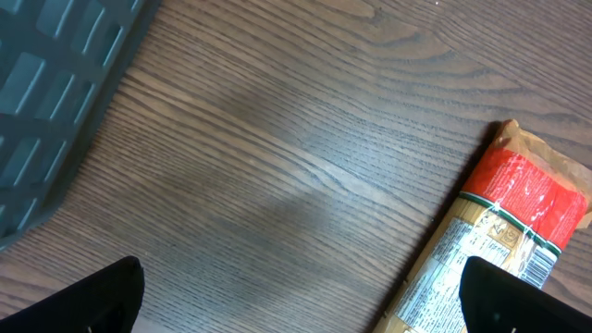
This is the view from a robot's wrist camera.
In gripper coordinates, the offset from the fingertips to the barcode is seventeen centimetres to the right, nine centimetres down and eight centimetres forward.
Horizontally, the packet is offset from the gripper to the right.
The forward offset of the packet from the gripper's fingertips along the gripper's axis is ten centimetres.
